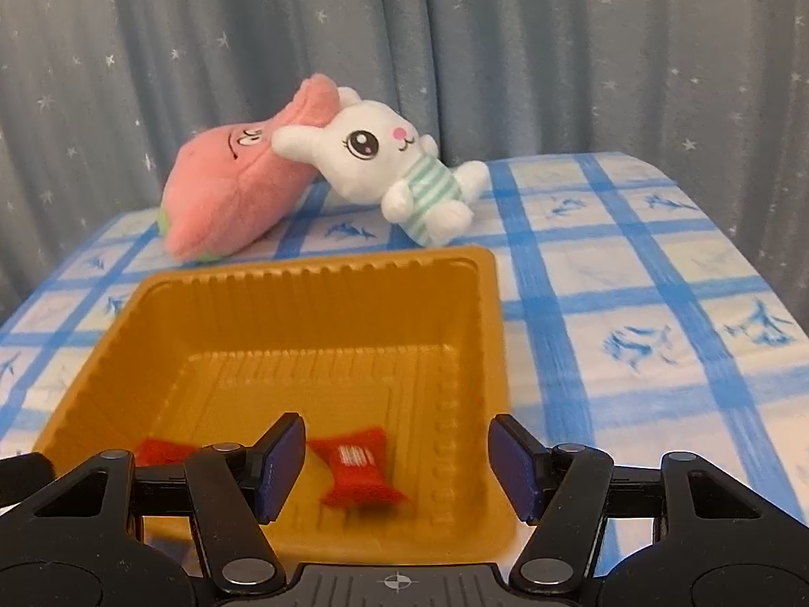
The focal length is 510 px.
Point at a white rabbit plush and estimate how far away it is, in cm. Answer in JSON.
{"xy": [373, 158], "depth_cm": 42.3}
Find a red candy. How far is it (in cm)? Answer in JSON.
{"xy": [354, 456], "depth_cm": 26.2}
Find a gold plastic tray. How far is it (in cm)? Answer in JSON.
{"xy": [392, 340], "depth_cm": 36.2}
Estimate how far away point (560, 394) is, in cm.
31.0
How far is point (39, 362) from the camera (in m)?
0.418
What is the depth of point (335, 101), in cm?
45.0
